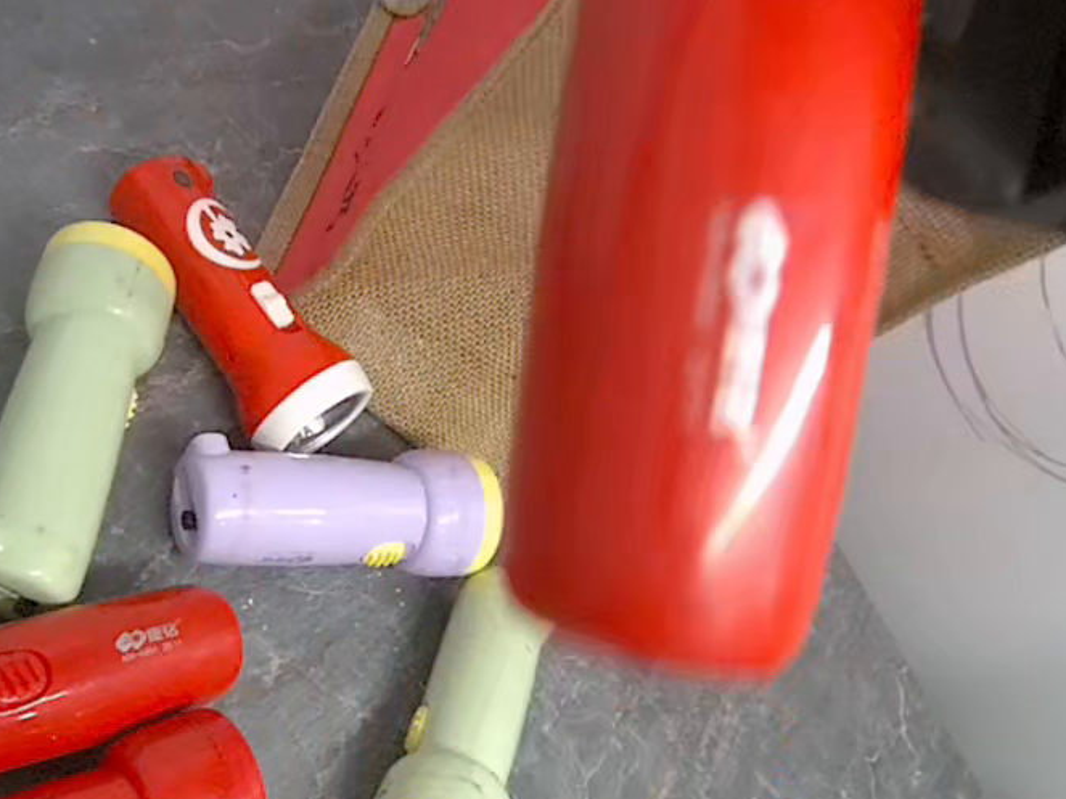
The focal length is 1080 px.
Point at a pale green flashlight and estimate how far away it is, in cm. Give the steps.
Position in the image: (15, 561)
Edges: (7, 401), (123, 440)
Span in pixels = √((123 - 7)² + (440 - 401)²) = 122 px
Physical span ≈ 3.5 cm
Depth = focal length × physical span / span in pixels = 1080 × 3.5 / 122 = 31.0 cm
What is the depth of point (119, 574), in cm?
35.2
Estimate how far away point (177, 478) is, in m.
0.367
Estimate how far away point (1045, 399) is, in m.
0.606
